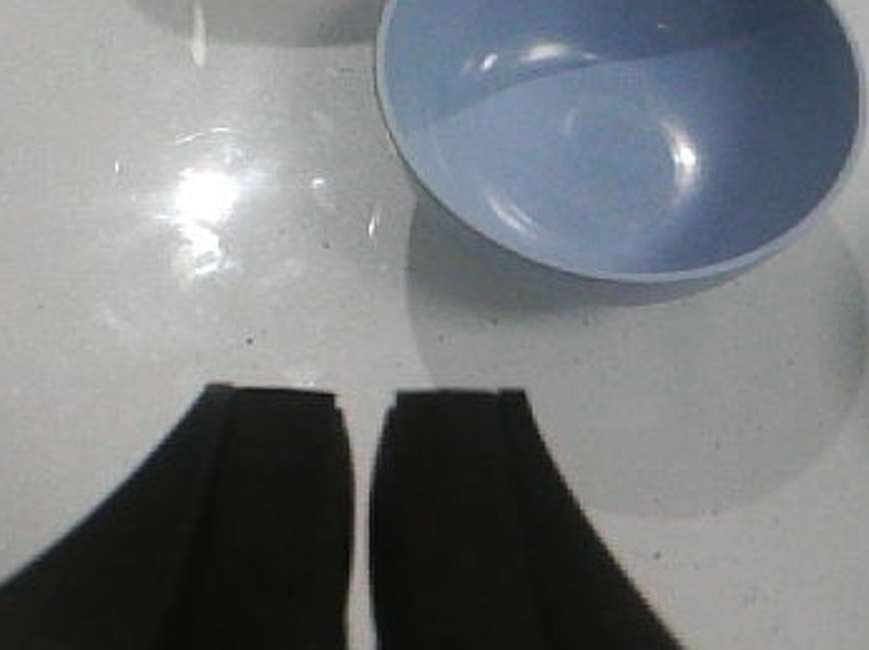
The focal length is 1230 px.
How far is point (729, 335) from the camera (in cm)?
36.4
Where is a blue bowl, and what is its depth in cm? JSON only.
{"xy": [619, 84], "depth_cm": 39.8}
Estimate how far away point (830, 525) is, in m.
0.335
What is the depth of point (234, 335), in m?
0.361
